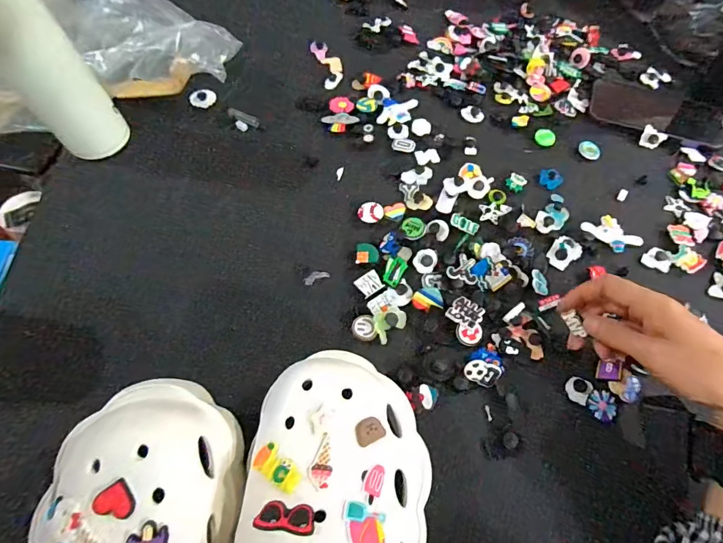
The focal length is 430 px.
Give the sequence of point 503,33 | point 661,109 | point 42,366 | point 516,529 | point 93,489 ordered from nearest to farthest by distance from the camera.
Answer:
point 93,489 < point 516,529 < point 42,366 < point 661,109 < point 503,33

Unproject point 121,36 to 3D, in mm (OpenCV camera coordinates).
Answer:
(-247, -246, 478)

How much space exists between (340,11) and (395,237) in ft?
1.251

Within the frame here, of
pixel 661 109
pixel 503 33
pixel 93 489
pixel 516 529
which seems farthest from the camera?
pixel 503 33

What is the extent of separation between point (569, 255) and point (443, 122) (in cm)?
21.7

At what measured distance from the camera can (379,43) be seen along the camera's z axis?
0.572 meters

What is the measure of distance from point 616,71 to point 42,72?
2.105ft

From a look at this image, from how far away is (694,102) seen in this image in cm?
50.3

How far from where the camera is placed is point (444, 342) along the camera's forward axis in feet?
1.225

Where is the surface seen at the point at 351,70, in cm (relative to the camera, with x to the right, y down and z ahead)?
(-0.9, -25.5, 54.9)

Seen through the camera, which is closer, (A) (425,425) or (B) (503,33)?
(A) (425,425)

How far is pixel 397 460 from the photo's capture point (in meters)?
0.279

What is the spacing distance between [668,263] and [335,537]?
15.50 inches

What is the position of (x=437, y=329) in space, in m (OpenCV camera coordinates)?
(0.069, 0.052, 0.378)

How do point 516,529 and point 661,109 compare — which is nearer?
point 516,529

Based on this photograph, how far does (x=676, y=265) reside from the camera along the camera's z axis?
0.399 m

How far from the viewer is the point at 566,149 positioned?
0.479 m

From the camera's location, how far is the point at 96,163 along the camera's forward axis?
0.499 metres

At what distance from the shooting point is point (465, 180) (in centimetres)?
44.7

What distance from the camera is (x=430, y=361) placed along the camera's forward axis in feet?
1.198

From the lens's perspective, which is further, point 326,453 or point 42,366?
point 42,366

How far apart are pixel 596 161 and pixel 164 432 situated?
49.3 centimetres

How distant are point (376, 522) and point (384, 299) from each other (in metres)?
0.188
